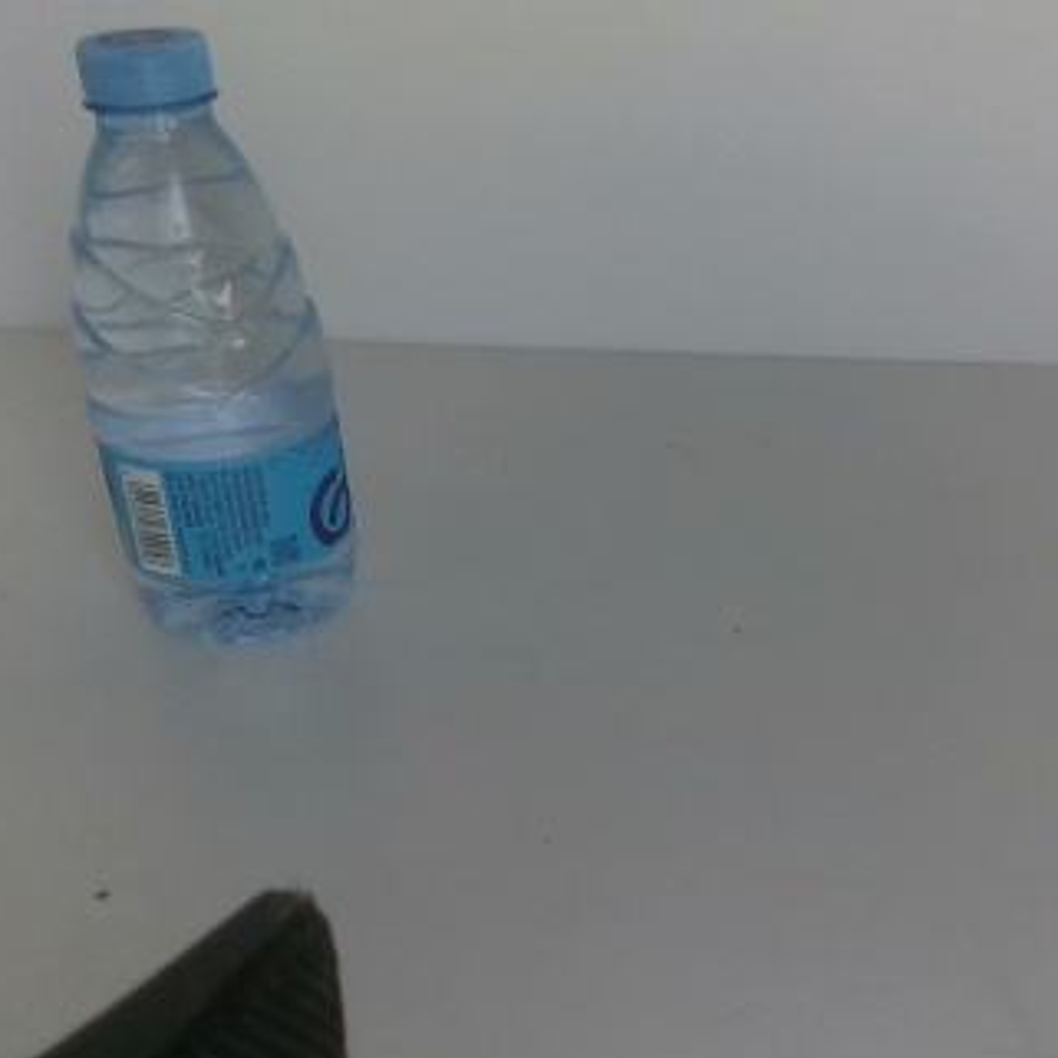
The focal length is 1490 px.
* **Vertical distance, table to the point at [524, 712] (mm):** 0
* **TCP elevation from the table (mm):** 142
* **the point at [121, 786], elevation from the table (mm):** 0
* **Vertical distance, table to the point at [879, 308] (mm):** 24
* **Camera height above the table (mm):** 229
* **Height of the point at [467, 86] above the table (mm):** 111
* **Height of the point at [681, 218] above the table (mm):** 61
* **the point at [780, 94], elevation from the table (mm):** 110
